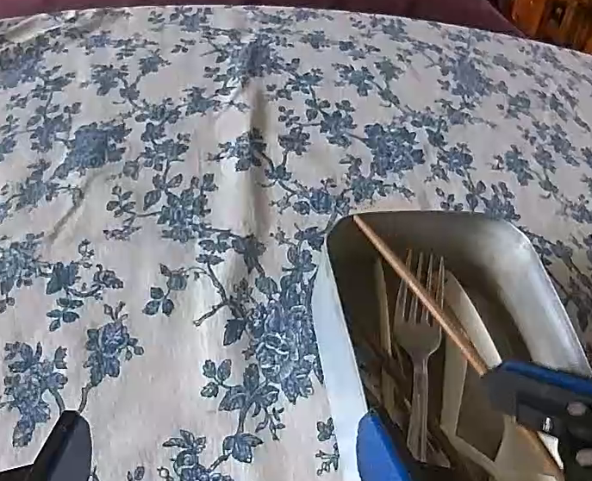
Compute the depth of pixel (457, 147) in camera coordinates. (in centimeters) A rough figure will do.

43

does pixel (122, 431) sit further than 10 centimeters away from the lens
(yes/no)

yes

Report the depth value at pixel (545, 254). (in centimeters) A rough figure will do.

35

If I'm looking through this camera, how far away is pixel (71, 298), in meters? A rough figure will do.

0.28

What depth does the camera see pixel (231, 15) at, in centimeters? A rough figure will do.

56

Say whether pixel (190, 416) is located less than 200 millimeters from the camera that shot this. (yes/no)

no

